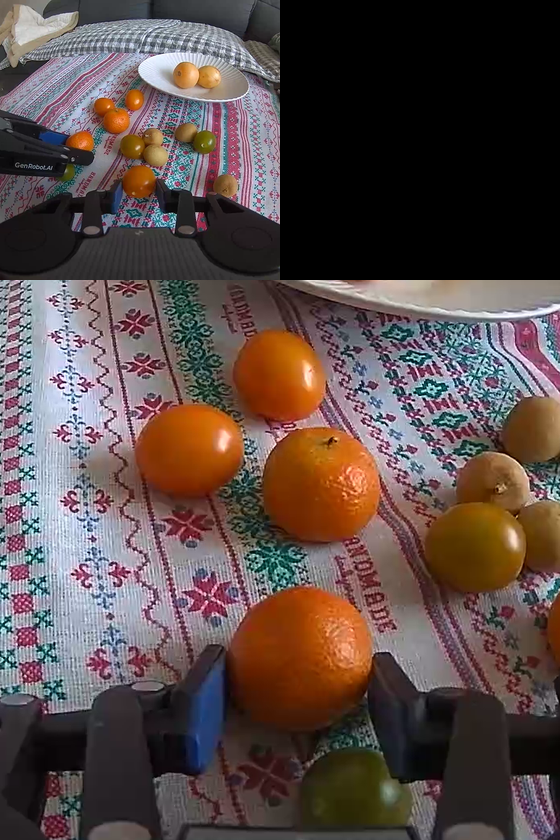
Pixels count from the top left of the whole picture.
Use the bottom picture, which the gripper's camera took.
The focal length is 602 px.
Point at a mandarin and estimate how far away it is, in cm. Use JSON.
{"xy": [300, 658], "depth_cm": 13.5}
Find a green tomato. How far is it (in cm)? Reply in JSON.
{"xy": [353, 787], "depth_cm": 13.1}
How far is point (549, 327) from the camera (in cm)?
28.1
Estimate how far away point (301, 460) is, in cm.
18.1
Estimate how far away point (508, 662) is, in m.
0.18
